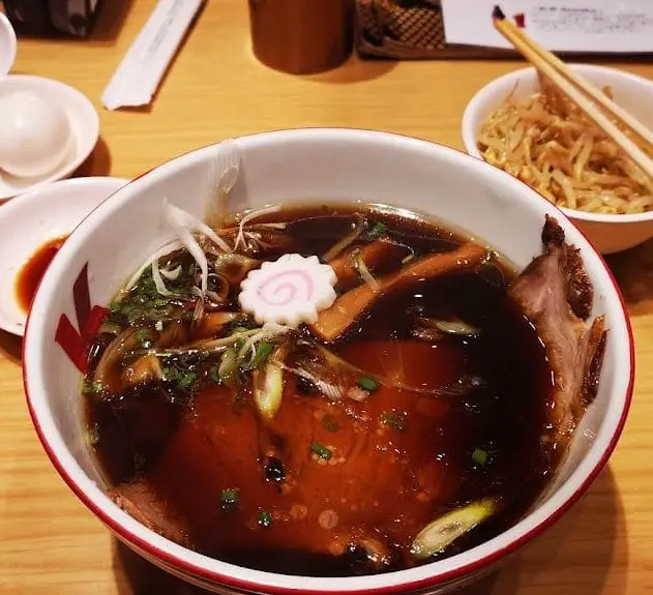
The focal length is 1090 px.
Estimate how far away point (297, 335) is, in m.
0.402
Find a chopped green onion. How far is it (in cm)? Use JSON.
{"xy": [451, 527], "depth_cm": 34.7}
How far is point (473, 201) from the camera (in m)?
0.417
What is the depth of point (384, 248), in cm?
43.4
